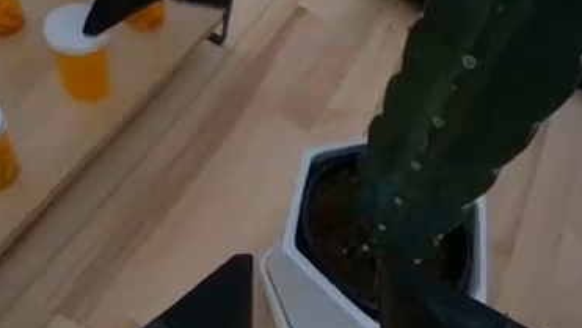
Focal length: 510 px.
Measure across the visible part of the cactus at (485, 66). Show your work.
Real size ≈ 6.8 cm
Endpoints: (413, 25), (558, 107)
Apparent size = √((558 − 413)² + (107 − 25)²) = 167 px
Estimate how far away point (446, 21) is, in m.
0.20
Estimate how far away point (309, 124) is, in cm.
51.8
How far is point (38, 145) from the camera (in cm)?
39.7
